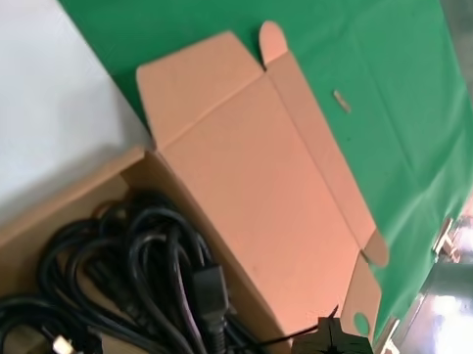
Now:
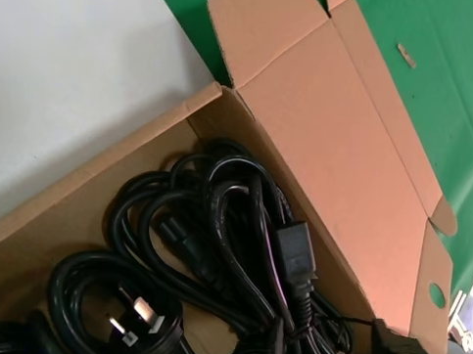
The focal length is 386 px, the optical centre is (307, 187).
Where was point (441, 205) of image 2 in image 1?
[373, 238]
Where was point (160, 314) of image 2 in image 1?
[79, 350]
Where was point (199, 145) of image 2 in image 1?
[130, 193]
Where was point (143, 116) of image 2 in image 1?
[77, 169]
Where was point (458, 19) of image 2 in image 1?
[396, 65]
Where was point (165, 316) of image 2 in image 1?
[85, 352]
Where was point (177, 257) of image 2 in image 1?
[105, 296]
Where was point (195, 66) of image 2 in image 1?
[129, 122]
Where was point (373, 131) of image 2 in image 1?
[304, 173]
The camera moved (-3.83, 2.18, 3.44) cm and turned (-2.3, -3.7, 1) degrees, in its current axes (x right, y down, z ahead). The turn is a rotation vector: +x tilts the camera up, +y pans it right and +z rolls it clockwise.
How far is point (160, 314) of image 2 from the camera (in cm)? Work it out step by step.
Match in image 1: (79, 350)
Lens distortion: small
With the camera's turn undone = (79, 350) rotated by (2.3, 3.7, -1) degrees = (117, 330)
Shift in x = 117 - 160 = -43 px
Pixels from centre = 117 - 307 = -190 px
Depth = (focal length * move right - pixels from centre * move ahead) / shift = (386 * (-3.83) - (-190) * 3.44) / (-43) = (-1478.38 - (-653.6)) / (-43) = -824.78 / (-43) = 19.2 cm
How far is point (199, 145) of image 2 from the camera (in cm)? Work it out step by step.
Match in image 1: (130, 193)
Lens distortion: small
With the camera's turn undone = (130, 193) rotated by (2.3, 3.7, -1) degrees = (159, 180)
Shift in x = 159 - 199 = -40 px
Pixels from centre = 159 - 307 = -148 px
Depth = (focal length * move right - pixels from centre * move ahead) / shift = (386 * (-3.83) - (-148) * 3.44) / (-40) = (-1478.38 - (-509.12)) / (-40) = -969.26 / (-40) = 24.2 cm
